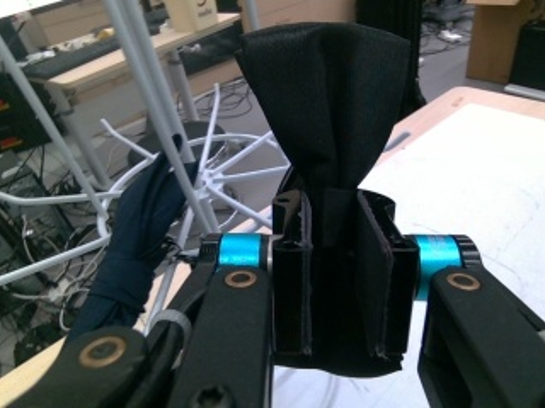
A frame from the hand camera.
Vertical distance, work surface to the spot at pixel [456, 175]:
0.0 cm
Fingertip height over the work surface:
22.9 cm
